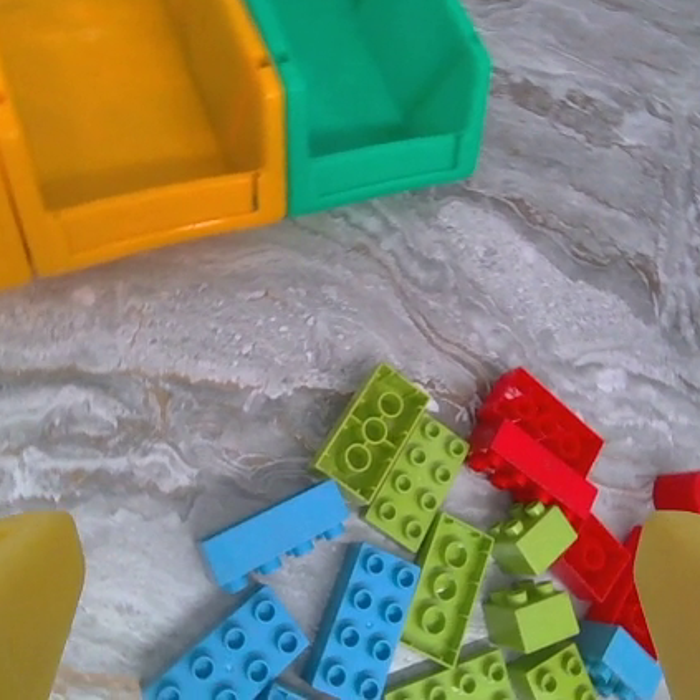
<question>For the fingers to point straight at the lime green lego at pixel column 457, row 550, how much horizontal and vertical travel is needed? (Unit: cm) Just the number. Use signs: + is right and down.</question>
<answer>5.1, 18.1</answer>
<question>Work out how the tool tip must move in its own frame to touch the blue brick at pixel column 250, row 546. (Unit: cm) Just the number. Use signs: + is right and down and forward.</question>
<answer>-4.4, 13.8, 13.3</answer>
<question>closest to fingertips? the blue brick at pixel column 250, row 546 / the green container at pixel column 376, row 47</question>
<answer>blue brick</answer>
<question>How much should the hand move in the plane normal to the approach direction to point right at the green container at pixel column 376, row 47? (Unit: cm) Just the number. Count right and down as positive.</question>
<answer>1.2, -4.1</answer>
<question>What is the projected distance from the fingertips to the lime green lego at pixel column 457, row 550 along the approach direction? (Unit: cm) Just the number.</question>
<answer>17.3</answer>
